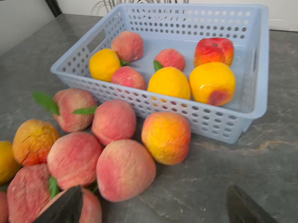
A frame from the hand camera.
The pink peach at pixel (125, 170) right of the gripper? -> No
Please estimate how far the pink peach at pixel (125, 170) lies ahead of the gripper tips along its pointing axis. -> 6.7 cm in the pointing direction.
